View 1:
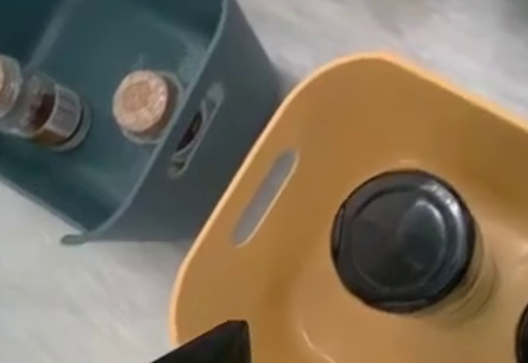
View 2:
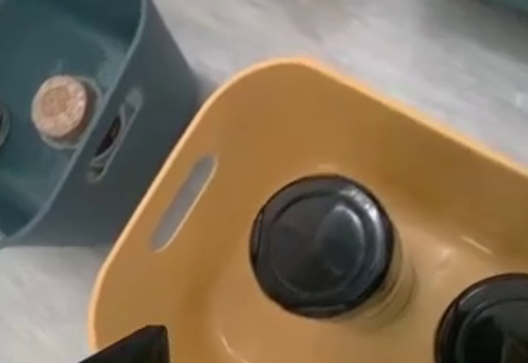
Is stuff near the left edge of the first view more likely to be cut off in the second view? yes
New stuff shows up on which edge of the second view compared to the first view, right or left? right
